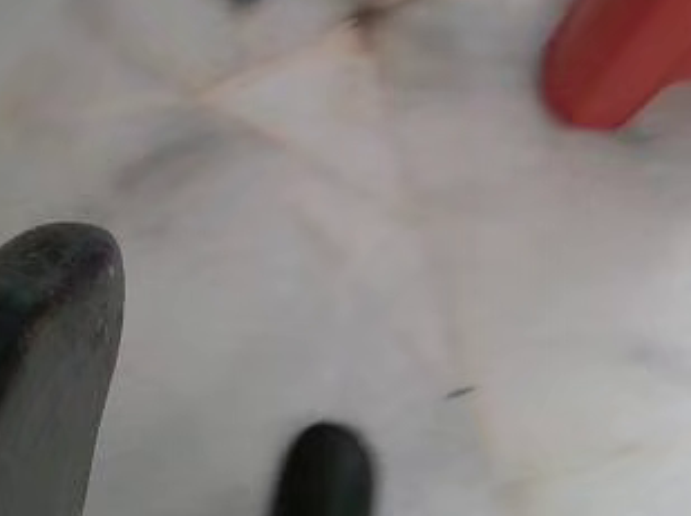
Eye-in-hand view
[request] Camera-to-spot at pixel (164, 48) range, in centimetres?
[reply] Around 72.4 centimetres.
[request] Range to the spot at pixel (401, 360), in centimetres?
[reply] Around 68.1 centimetres.
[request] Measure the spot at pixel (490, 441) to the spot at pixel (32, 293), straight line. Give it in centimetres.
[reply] Around 62.1 centimetres.
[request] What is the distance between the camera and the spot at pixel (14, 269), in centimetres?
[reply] Around 8.0 centimetres.
